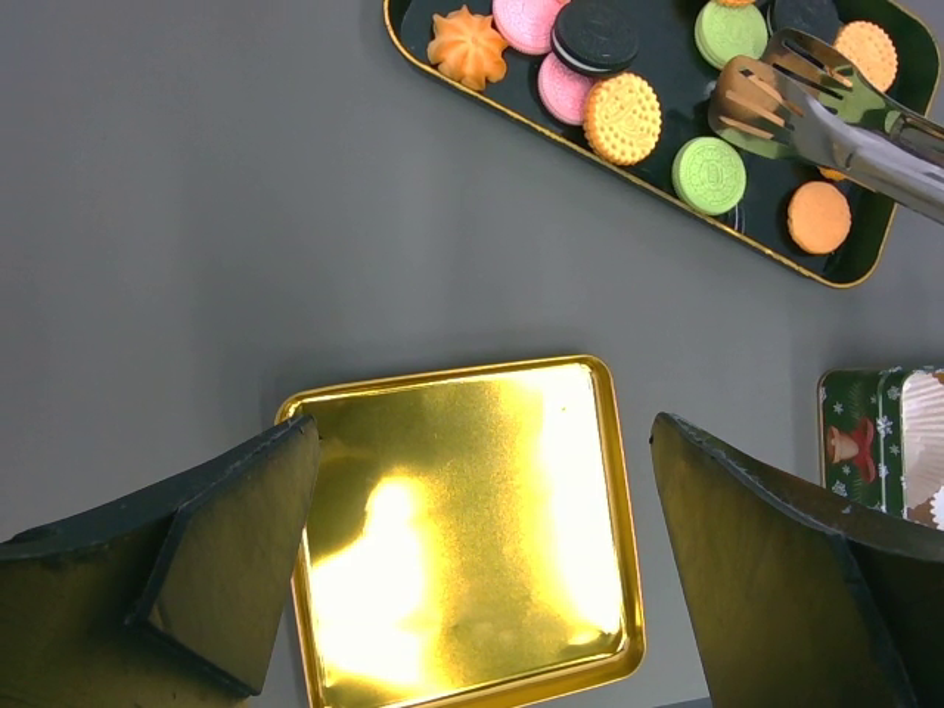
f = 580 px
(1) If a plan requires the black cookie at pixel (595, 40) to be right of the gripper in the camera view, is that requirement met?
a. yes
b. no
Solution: a
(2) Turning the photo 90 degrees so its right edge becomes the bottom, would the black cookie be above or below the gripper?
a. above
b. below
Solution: b
